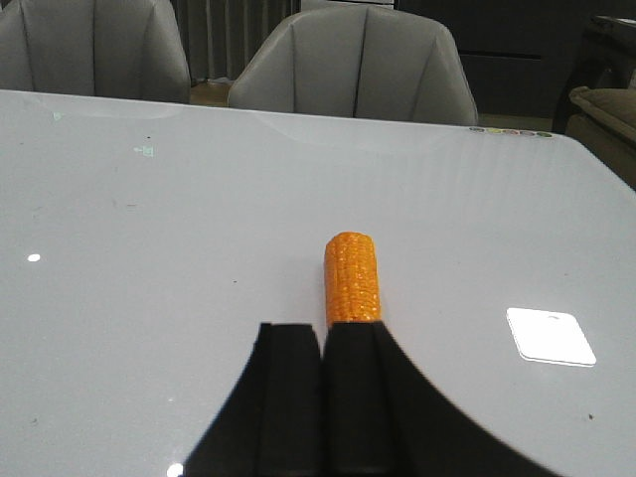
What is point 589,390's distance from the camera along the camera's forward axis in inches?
13.31

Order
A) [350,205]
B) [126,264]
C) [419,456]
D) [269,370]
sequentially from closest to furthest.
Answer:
[419,456], [269,370], [126,264], [350,205]

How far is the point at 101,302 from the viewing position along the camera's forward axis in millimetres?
387

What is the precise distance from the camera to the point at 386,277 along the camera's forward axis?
44.0 centimetres

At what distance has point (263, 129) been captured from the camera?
77.0cm

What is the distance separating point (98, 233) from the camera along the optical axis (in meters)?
0.48

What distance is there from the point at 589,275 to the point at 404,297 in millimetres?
187

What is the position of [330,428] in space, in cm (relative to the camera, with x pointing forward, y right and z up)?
(8.6, 0.3, -3.5)

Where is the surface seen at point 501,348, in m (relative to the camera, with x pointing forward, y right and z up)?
(0.369, 0.140, -0.091)

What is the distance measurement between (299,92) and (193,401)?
80.7 cm

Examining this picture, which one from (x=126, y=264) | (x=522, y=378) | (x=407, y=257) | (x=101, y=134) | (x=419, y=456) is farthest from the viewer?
(x=101, y=134)

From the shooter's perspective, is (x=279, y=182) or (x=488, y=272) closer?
(x=488, y=272)

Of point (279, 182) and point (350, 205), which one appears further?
point (279, 182)

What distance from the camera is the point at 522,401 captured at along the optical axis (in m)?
0.33

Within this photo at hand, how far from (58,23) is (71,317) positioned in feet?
3.31

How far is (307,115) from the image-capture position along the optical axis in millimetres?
842

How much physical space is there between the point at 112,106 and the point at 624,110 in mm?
1339

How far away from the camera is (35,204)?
51.7 cm

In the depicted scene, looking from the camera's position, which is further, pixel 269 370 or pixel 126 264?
pixel 126 264

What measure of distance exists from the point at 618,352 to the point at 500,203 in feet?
0.81

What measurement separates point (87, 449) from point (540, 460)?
26.0 centimetres

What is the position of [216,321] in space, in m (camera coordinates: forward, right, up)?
(0.376, -0.076, -0.072)

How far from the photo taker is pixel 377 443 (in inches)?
3.25
